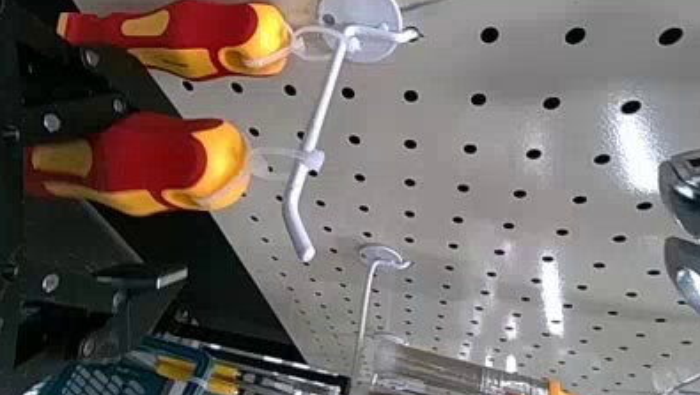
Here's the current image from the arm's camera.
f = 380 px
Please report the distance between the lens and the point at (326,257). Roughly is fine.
12 inches
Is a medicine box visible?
no
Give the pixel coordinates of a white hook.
(295,193)
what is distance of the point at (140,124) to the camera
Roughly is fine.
4 inches
